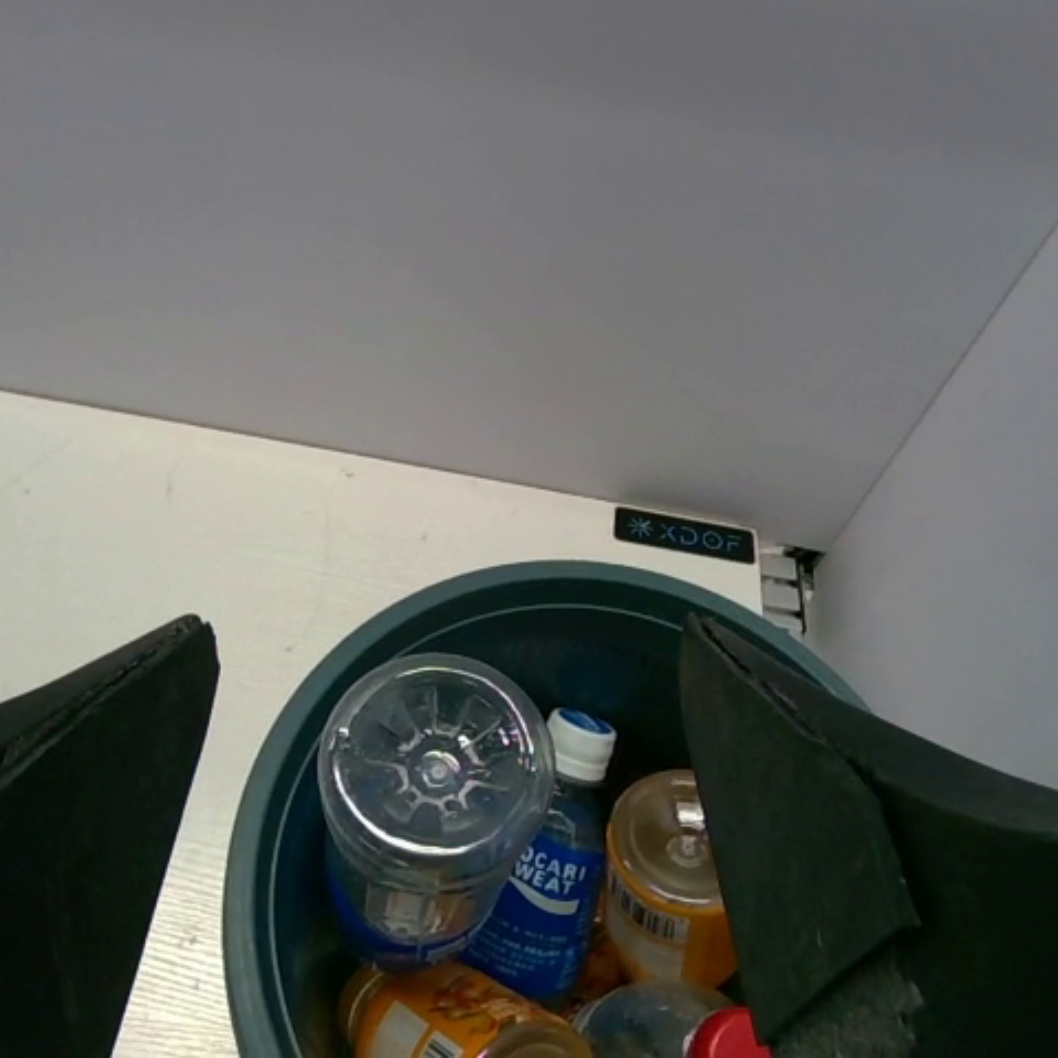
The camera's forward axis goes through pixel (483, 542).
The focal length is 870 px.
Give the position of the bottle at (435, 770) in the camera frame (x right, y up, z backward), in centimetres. (-1.3, -6.2, -23.6)
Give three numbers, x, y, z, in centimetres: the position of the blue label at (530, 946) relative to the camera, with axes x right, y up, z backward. (1.9, -16.5, -35.0)
